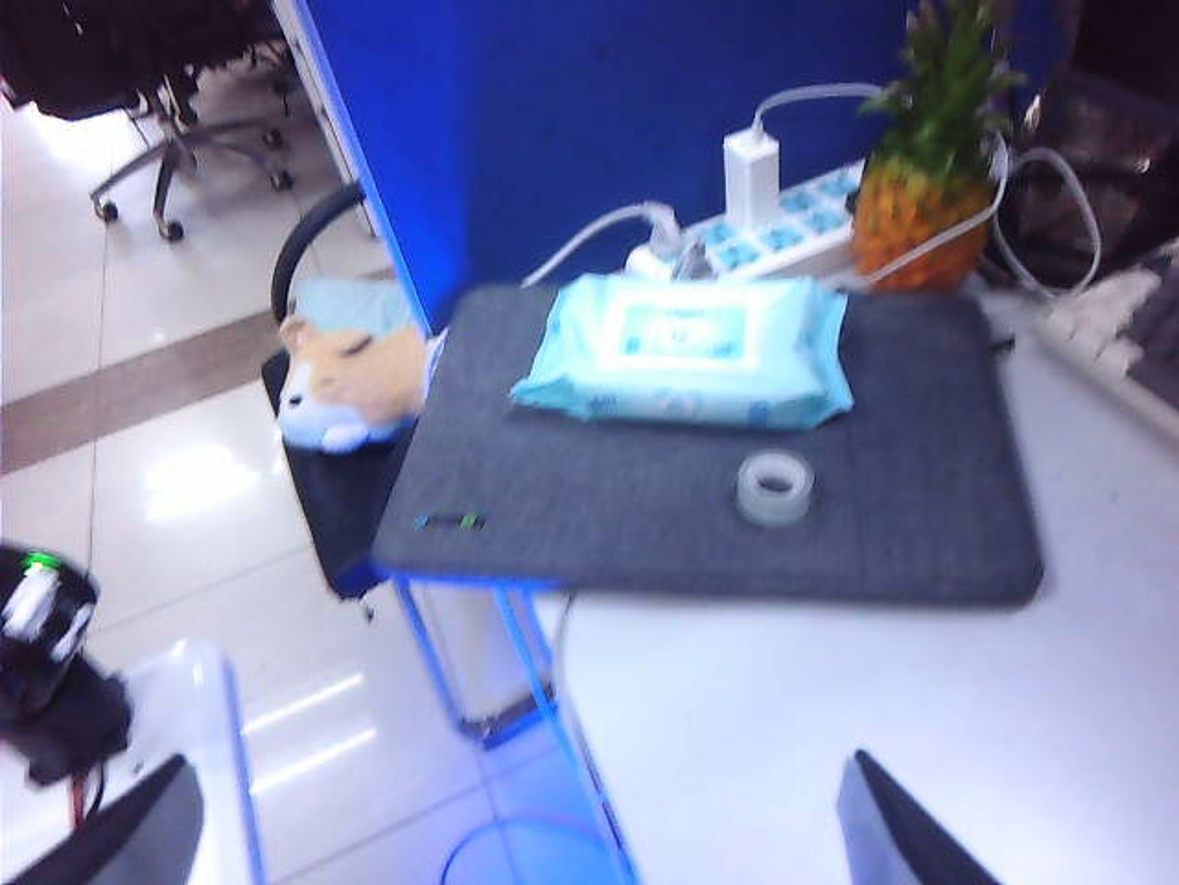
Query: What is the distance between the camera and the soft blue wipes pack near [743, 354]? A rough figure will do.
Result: 58 centimeters.
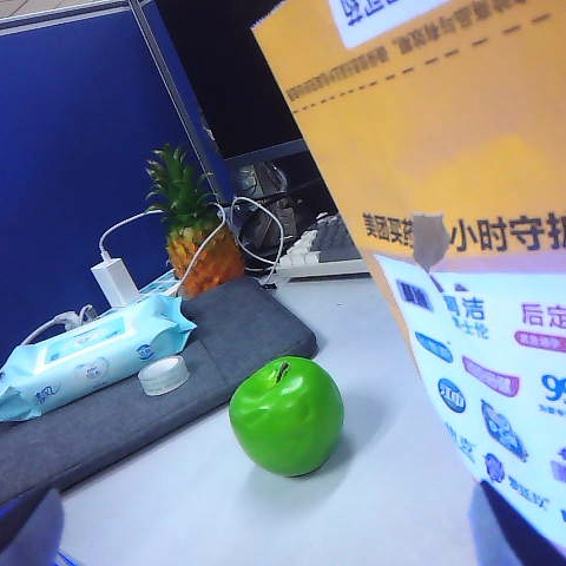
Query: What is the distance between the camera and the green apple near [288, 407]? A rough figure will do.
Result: 36 centimeters.
